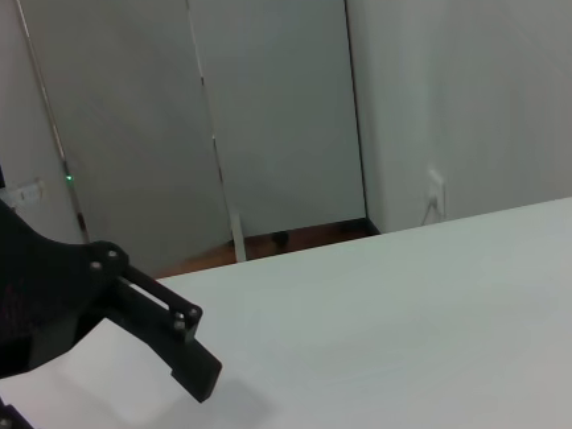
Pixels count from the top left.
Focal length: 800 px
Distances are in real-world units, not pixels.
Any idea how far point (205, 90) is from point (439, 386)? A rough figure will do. roughly 116 centimeters
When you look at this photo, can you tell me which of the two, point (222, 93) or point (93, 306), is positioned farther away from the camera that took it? point (222, 93)
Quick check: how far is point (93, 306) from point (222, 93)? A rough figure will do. roughly 130 centimeters
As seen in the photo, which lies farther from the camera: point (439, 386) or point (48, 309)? point (439, 386)
